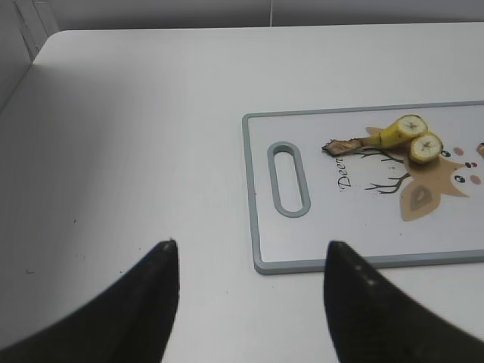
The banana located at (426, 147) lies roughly thirty-seven centimetres from the fingertips.
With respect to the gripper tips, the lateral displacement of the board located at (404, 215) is seventeen centimetres right.
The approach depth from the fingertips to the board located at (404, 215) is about twenty-five centimetres.
